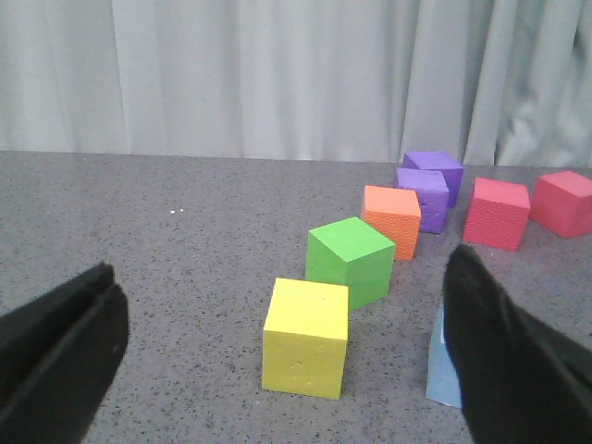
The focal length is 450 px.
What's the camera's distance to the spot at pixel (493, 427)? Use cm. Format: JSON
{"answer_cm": 8.2}
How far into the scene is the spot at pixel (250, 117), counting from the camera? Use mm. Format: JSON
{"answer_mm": 725}
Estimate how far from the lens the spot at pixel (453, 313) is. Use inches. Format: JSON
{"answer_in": 3.8}
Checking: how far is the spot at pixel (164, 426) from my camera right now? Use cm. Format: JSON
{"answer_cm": 32.1}
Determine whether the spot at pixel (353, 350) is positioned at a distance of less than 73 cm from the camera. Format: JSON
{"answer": true}
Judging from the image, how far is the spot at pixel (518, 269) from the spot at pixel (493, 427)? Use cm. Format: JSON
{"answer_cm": 47.7}
